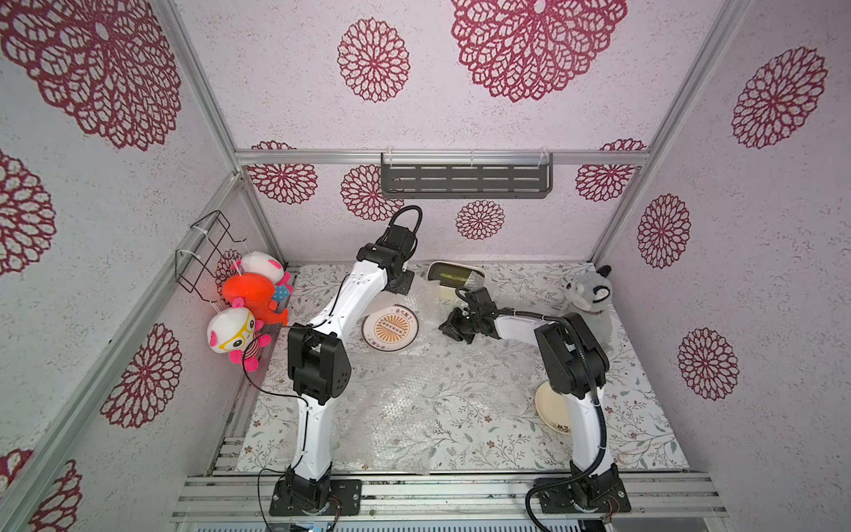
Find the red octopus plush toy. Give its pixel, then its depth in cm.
(240, 285), 90.8 cm
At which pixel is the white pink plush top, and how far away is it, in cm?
(257, 262), 95.9 cm
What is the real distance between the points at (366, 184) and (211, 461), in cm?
87.9
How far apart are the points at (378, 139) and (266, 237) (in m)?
0.53
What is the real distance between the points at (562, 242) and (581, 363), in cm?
81.0
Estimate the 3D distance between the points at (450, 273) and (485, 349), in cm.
29.0
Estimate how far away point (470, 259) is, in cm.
128.9
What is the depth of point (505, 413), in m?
0.88
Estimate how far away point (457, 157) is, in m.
0.94
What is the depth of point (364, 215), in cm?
113.1
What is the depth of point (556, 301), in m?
1.13
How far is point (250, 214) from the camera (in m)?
1.07
